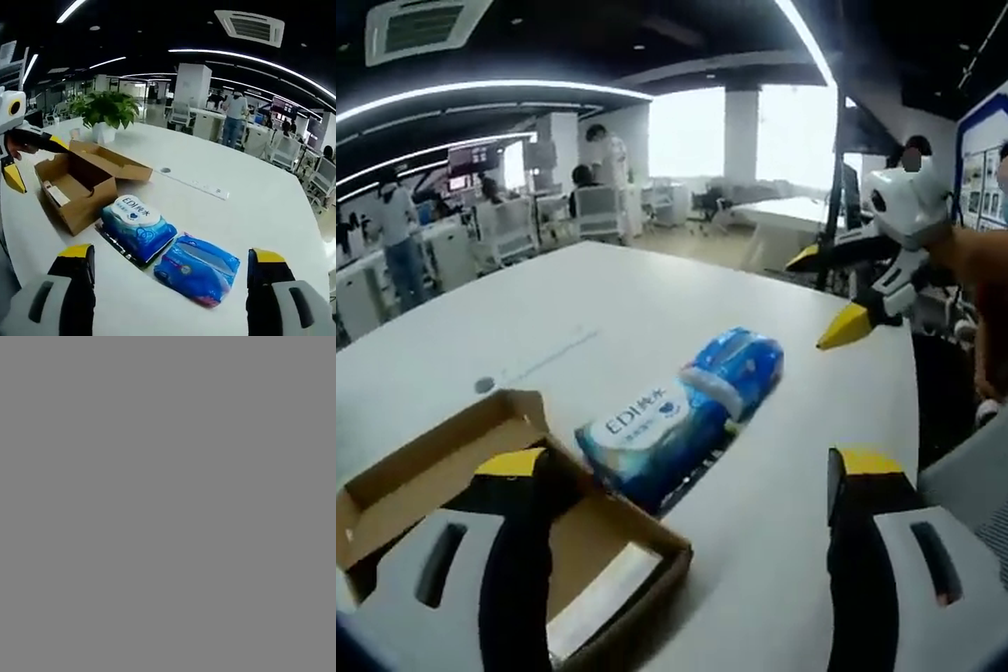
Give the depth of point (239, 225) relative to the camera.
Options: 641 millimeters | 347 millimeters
347 millimeters
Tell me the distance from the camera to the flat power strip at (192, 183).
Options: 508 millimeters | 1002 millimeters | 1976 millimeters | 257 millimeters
508 millimeters
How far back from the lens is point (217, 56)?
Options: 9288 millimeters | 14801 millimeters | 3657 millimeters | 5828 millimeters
3657 millimeters
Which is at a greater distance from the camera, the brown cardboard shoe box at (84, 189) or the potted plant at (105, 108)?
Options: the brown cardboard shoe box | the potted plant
the potted plant
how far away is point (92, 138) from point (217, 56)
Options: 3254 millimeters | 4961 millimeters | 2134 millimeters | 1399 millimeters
4961 millimeters
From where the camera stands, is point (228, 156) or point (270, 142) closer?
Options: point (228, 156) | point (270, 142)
point (228, 156)
